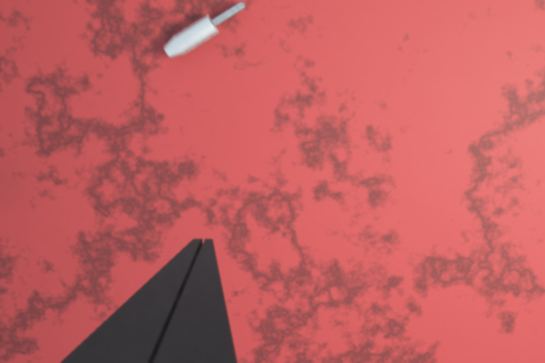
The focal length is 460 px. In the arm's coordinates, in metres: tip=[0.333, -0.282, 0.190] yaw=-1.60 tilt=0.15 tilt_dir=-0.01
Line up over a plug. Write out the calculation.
Plug: pixel (199, 32)
Going straight down, the gripper lands at: (238, 170)
Error right in the image ~ -0.018 m
Error up in the image ~ 0.070 m
Image right, in the arm's axes = (cos(yaw), sin(yaw)) = (cos(-1.60), sin(-1.60)) = (-0.029, -1.000)
Image up, in the arm's axes = (-sin(yaw), cos(yaw)) = (1.000, -0.029)
Move = error right * image right + error up * image up = -0.018 * (-0.029, -1.000) + 0.070 * (1.000, -0.029) = (0.071, 0.016) m
Goal = tip + move = (0.333, -0.282) + (0.071, 0.016) = (0.404, -0.266) m
Length of the move = sqrt(0.071**2 + 0.016**2) = 0.073 m
Already lined up (within 0.02 m)? 0.073 >= 0.02, so no
